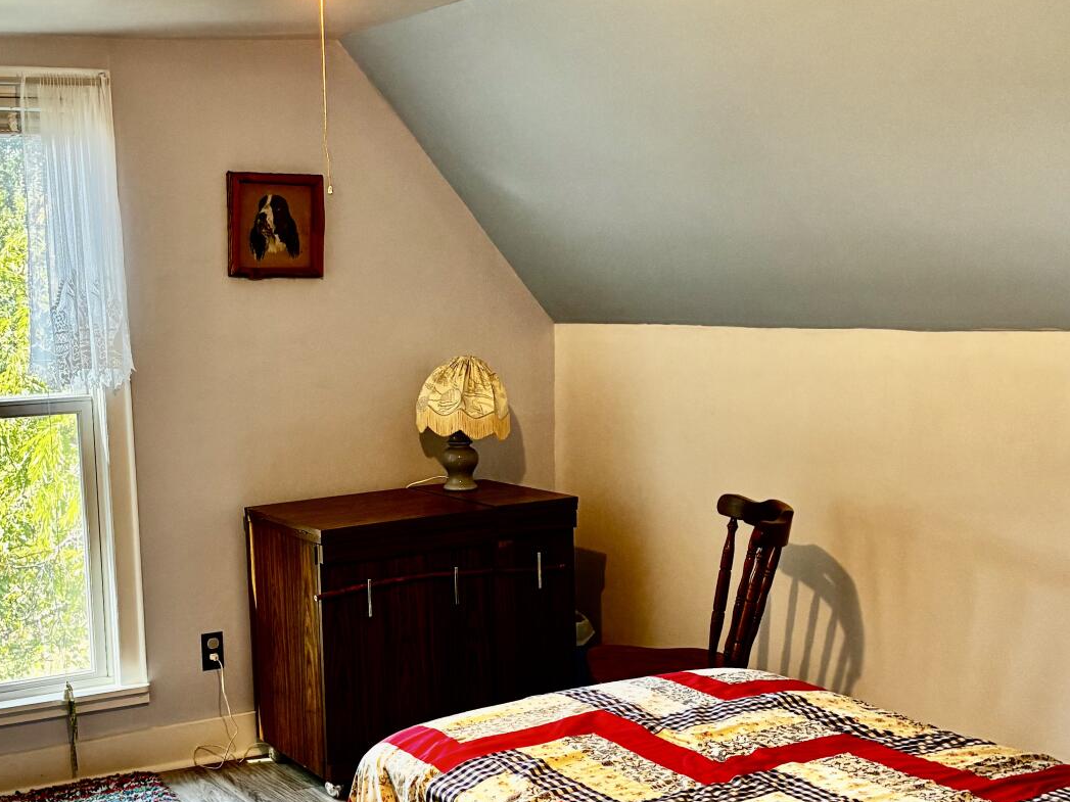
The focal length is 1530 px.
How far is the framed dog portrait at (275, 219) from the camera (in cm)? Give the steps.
Edges: (273, 173), (273, 278)
True span ~ 31.6 cm
Span in the image = 278 - 173 = 105 px
Distance from the camera = focal length * true span / span in the image = 1530 * 31.6 / 105 = 460.5 cm
